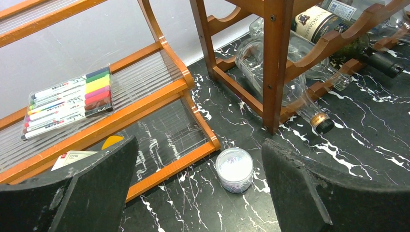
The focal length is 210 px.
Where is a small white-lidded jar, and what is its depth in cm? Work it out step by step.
Location: (234, 169)
Edge pixels: (234, 147), (234, 193)
Span in the image = 193 - 147 = 46 px
Physical span ~ 7.5 cm
Depth = focal length * physical span / span in the image = 210 * 7.5 / 46 = 34.2 cm
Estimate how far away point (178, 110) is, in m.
0.494
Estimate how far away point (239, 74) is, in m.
0.523
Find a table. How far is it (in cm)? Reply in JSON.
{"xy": [367, 145], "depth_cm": 35.2}
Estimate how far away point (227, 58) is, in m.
0.538
